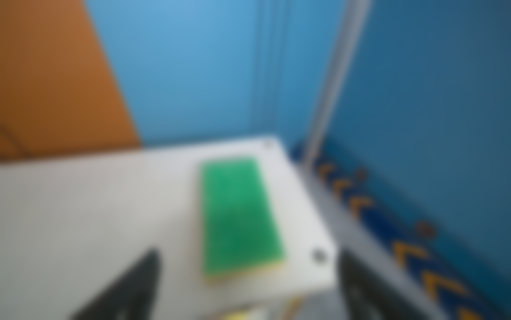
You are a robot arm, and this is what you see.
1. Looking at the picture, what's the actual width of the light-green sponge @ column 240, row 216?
64mm
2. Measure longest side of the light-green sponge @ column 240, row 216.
114mm
